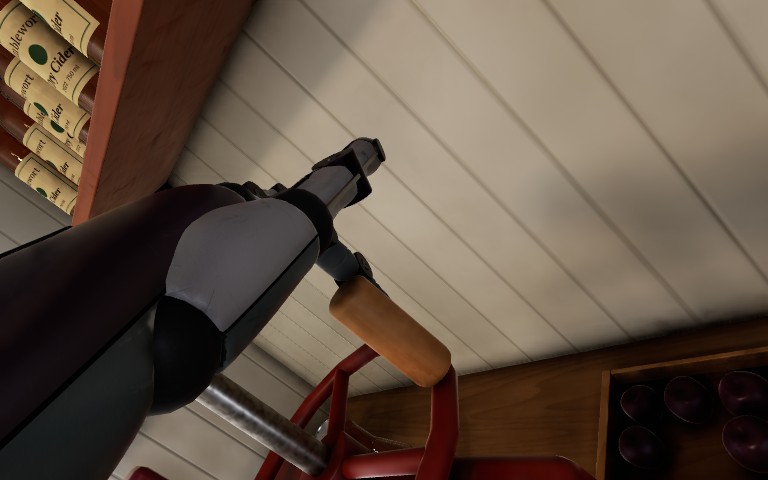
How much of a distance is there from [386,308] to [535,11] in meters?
0.345

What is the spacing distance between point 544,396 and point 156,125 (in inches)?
26.42

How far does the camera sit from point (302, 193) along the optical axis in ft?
0.400

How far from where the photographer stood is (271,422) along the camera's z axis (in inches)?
8.27

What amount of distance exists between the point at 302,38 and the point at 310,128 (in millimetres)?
121

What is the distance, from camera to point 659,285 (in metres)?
0.556

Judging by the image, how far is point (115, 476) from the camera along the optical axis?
92.7cm

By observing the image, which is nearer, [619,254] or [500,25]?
[500,25]

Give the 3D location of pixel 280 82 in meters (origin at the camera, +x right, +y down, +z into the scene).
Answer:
(-0.132, -0.201, 0.562)

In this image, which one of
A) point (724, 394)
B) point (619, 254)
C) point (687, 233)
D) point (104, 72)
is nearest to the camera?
point (104, 72)

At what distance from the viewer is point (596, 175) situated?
1.594 feet

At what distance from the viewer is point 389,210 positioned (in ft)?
2.124

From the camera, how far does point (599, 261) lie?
0.566 m

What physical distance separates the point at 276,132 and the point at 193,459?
0.823 metres

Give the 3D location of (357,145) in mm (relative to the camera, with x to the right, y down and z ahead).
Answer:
(-11, -38, 175)

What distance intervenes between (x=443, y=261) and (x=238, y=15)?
42.4 centimetres

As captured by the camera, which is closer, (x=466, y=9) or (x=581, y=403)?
(x=466, y=9)

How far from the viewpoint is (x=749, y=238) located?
18.46 inches

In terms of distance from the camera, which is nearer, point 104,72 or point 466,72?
point 104,72

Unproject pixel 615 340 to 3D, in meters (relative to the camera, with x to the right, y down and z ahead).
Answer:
(0.344, 0.150, 0.655)

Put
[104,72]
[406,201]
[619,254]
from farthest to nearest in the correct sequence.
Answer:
[406,201]
[619,254]
[104,72]

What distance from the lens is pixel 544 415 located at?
0.668m

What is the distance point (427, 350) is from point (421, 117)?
0.380 m
